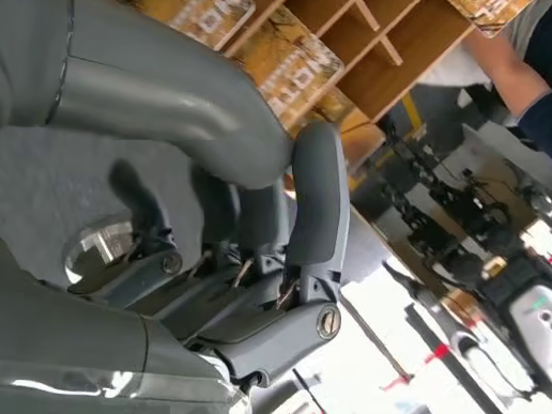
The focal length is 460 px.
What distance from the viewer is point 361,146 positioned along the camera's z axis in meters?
0.272

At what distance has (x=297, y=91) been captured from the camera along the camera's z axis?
24.1cm

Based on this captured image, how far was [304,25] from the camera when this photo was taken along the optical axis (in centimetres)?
24.4

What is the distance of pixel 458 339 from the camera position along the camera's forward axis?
182.7 centimetres

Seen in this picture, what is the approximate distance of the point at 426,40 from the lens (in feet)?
0.896

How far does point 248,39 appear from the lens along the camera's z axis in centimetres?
24.8

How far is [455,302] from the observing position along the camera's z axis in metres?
2.285

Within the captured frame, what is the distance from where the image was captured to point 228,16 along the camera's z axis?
0.681 ft

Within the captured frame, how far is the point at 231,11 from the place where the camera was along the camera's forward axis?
0.681ft

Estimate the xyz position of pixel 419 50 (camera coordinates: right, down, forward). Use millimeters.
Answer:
(85, -92, 273)
